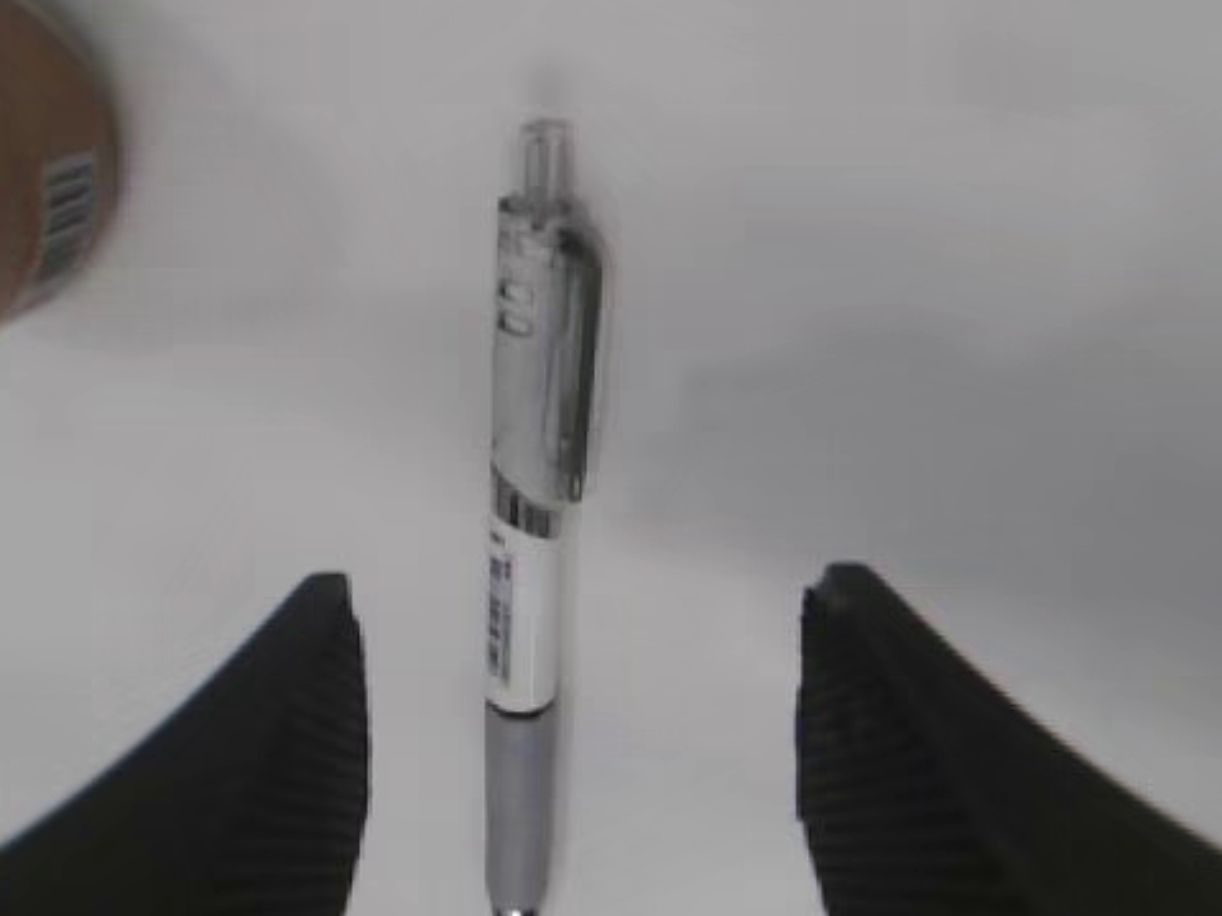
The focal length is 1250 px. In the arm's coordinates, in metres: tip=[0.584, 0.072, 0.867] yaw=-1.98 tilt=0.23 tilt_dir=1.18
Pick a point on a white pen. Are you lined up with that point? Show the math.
White pen: at (549, 269)
Where the gripper would land: (681, 309)
Error right in the picture ≈ -0.019 m
Error up in the picture ≈ 0.007 m
Picture right, in the arm's axes = (cos(yaw), sin(yaw)) = (cos(-1.98), sin(-1.98)) = (-0.398, -0.917)
Picture up, in the arm's axes = (-sin(yaw), cos(yaw)) = (0.917, -0.398)
Move = error right × picture right + error up × picture up = -0.019 × (-0.398, -0.917) + 0.007 × (0.917, -0.398) = (0.014, 0.015) m
New position = tip + move = (0.584, 0.072) + (0.014, 0.015) = (0.598, 0.087) m
Distance to move = √(0.014² + 0.015²) = 0.021 m
Lined up (within 0.02 m)? 0.021 ≥ 0.02, so no
